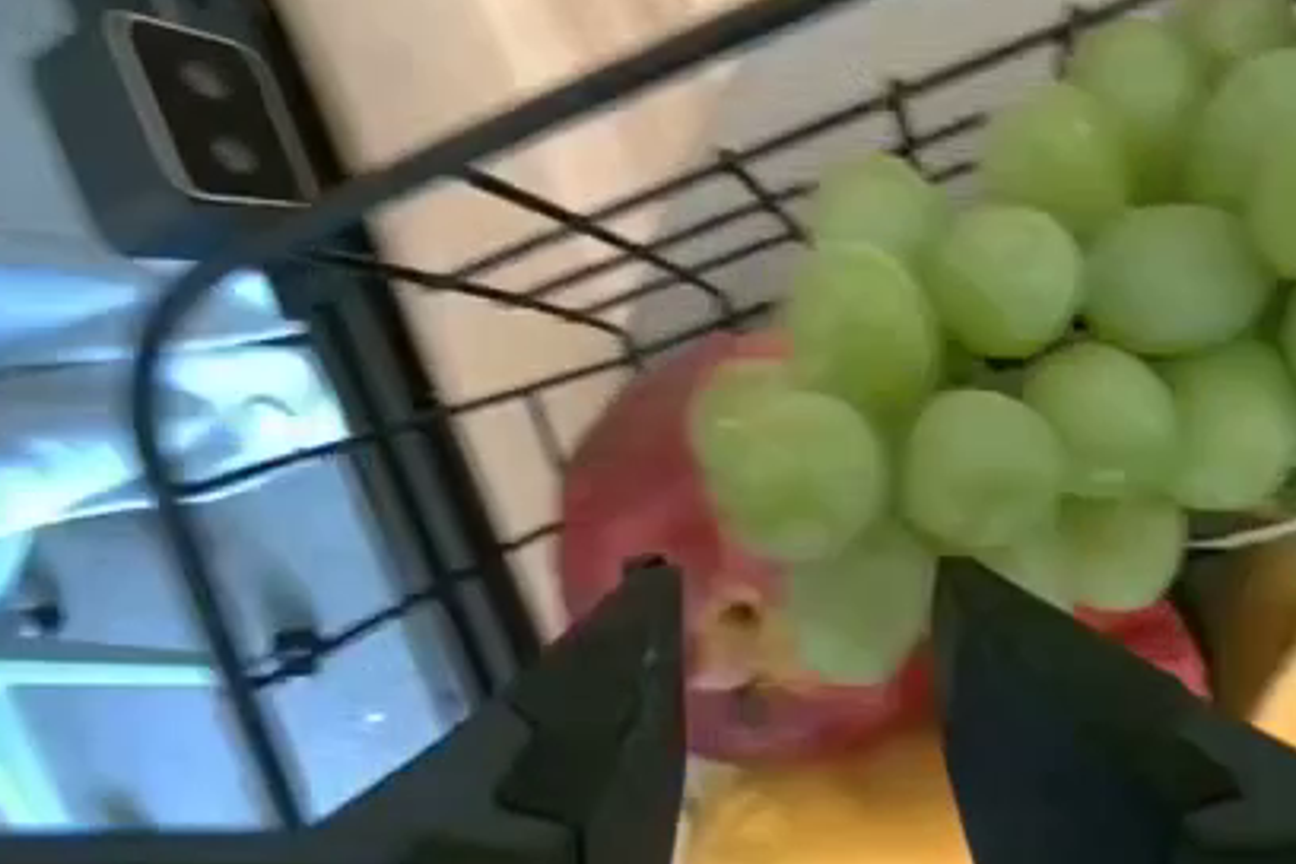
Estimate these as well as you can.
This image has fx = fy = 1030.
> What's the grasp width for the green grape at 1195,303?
Something like 2.0 centimetres.
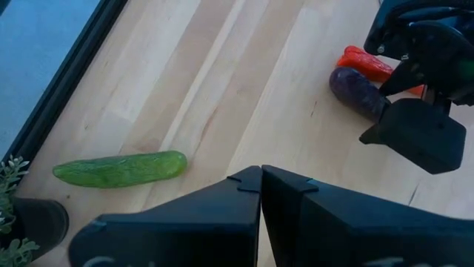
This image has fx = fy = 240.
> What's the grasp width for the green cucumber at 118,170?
Something like 3.8 centimetres.
